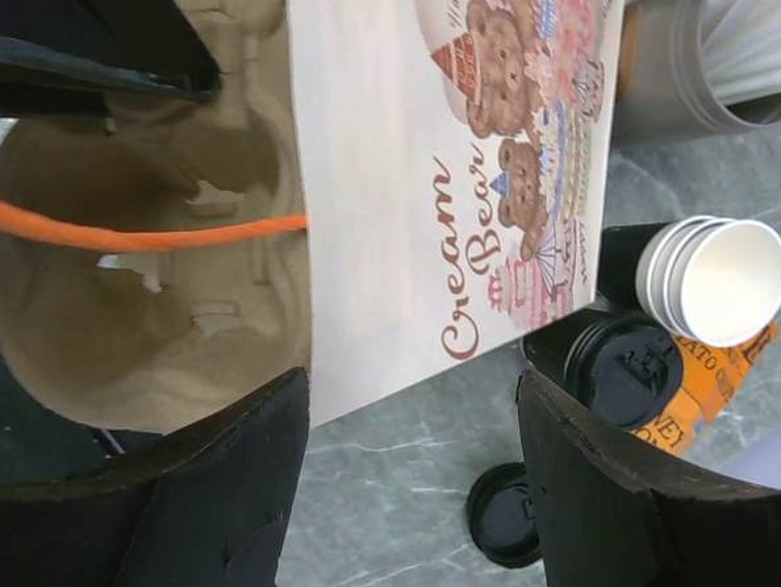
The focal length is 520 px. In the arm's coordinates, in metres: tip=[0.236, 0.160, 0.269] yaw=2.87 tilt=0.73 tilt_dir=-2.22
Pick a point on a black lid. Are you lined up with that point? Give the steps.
Black lid: at (501, 512)
Spot straight below the gripper: (392, 355)
Offset right in the image ≈ 0.148 m
Offset up in the image ≈ -0.221 m
Image right, in the arm's axes = (cos(yaw), sin(yaw)) = (cos(2.87), sin(2.87)) = (-0.963, 0.268)
Image up, in the arm's axes = (-sin(yaw), cos(yaw)) = (-0.268, -0.963)
Move = offset right · image right + offset up · image up = 0.148 · (-0.963, 0.268) + (-0.221) · (-0.268, -0.963) = (-0.083, 0.252) m
Target = tip + move = (0.236, 0.160) + (-0.083, 0.252) = (0.153, 0.412) m
Length of the move = √((-0.083)² + 0.252²) = 0.265 m
Lined up (within 0.02 m)? 0.265 ≥ 0.02, so no
